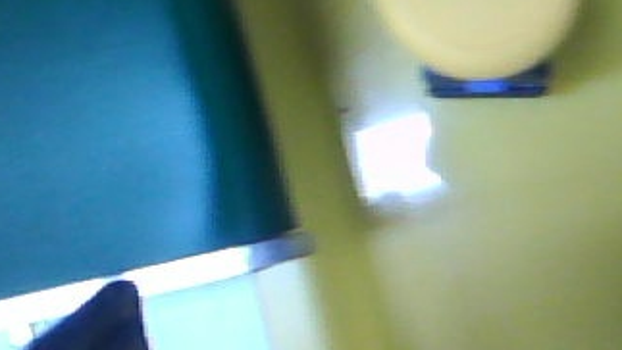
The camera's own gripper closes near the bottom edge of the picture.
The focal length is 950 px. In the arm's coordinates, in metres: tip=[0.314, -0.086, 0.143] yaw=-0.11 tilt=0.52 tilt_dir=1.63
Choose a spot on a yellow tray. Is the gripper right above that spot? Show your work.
Yellow tray: pixel (472, 331)
Going straight down, the gripper lands at: (473, 282)
Gap right in the picture ≈ -0.001 m
Gap up in the picture ≈ -0.012 m
Picture right, in the arm's axes = (cos(yaw), sin(yaw)) = (cos(-0.11), sin(-0.11)) = (0.994, -0.110)
Picture up, in the arm's axes = (-sin(yaw), cos(yaw)) = (0.110, 0.994)
Move = gap right · picture right + gap up · picture up = -0.001 · (0.994, -0.110) + (-0.012) · (0.110, 0.994) = (-0.002, -0.012) m
New position = tip + move = (0.314, -0.086) + (-0.002, -0.012) = (0.312, -0.098) m
Distance to move = √((-0.002)² + (-0.012)²) = 0.012 m
Lined up (within 0.02 m)? 0.012 < 0.02, so yes
